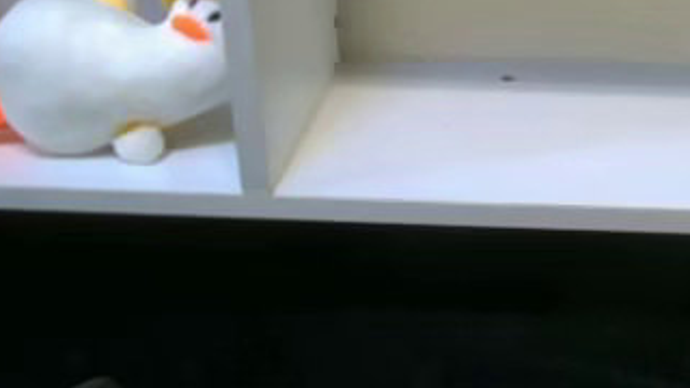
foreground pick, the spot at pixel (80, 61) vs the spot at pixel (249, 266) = spot at pixel (80, 61)
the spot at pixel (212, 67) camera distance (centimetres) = 34.5
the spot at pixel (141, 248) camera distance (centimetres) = 45.5
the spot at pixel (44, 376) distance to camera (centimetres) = 36.2
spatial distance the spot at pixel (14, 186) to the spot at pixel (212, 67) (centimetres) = 10.3
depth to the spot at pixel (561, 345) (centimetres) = 34.4
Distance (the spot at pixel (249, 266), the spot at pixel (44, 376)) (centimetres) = 11.7
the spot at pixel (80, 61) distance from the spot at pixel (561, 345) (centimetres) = 26.3
